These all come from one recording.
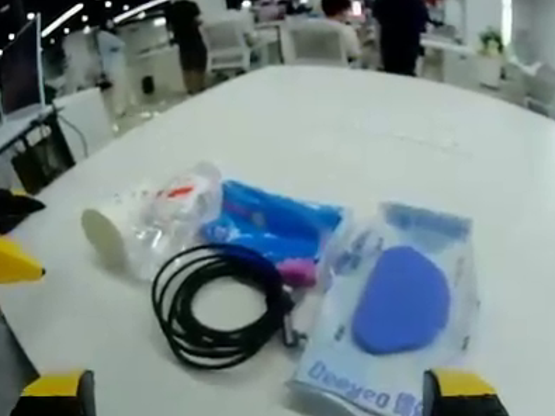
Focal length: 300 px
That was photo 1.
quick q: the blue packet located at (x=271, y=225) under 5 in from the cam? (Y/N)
N

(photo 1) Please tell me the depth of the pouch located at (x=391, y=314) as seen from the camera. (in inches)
8.1

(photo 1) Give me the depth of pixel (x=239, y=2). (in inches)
116.0

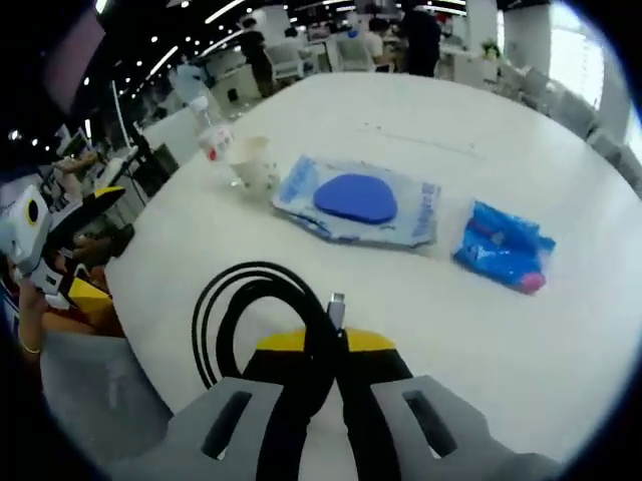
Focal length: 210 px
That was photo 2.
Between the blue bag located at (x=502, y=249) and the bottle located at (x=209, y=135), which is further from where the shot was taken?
bottle

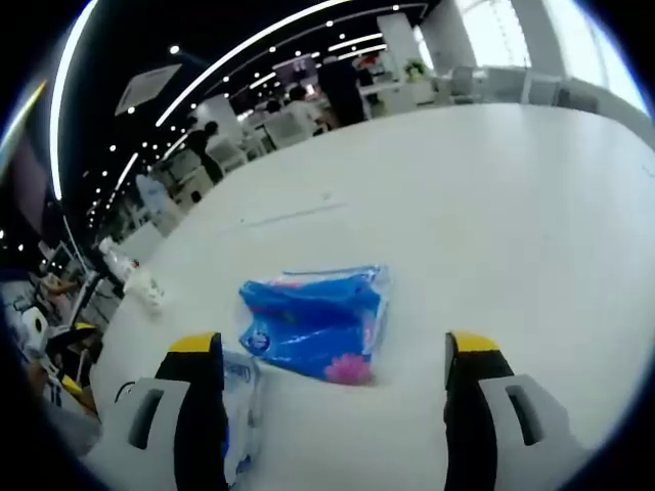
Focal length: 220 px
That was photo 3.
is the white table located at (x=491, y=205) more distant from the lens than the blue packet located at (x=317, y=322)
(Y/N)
Y

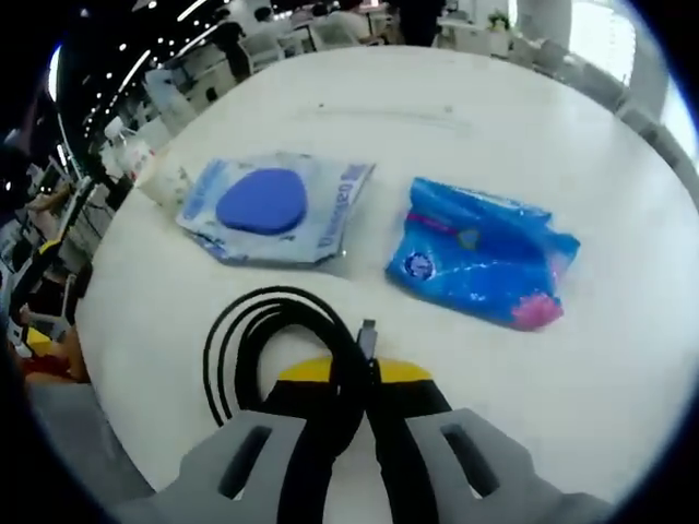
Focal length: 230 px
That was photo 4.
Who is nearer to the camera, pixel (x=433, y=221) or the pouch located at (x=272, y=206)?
pixel (x=433, y=221)

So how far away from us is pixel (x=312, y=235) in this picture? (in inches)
7.0

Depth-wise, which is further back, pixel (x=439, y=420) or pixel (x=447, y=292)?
pixel (x=447, y=292)

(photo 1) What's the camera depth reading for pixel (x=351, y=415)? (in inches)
6.2

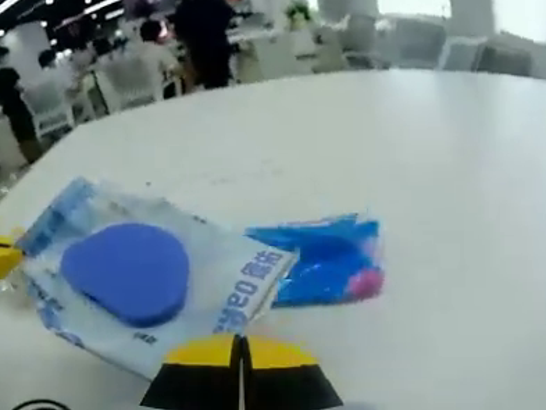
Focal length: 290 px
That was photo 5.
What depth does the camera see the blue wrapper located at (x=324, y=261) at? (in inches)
10.8

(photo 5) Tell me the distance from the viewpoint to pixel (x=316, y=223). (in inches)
13.4

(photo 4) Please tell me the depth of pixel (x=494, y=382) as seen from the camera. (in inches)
4.3

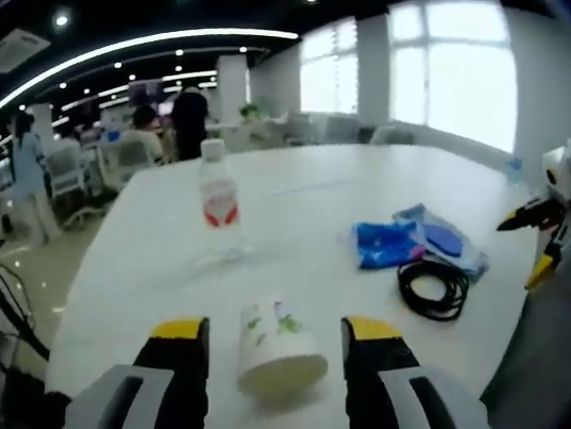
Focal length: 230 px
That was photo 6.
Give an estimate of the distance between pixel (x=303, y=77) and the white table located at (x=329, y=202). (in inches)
181.3

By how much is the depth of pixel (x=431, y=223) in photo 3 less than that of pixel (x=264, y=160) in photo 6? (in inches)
27.6

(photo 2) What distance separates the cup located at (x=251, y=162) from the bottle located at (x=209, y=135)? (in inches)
4.2

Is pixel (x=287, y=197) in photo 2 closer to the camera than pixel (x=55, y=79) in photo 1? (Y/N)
Y

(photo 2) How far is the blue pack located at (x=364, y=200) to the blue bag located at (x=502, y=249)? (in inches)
7.2

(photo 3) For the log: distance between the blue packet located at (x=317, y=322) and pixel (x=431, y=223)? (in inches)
6.4

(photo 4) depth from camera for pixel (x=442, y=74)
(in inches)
13.5

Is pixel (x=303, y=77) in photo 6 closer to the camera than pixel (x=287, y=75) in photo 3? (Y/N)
N

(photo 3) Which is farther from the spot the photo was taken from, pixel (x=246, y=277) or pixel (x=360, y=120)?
pixel (x=360, y=120)

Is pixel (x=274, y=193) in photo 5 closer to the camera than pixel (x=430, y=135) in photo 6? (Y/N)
Y

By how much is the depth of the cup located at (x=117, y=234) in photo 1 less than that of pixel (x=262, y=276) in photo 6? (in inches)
1.6

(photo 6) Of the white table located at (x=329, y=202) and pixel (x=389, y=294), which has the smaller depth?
pixel (x=389, y=294)

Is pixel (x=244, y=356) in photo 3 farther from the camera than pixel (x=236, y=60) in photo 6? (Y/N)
N

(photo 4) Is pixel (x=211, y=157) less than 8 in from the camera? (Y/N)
N

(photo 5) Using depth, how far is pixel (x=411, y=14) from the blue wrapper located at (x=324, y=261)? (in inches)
149.9

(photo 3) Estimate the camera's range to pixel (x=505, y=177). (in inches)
9.1

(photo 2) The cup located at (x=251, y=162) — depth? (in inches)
10.2

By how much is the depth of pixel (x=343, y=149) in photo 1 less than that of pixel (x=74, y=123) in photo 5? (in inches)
69.6

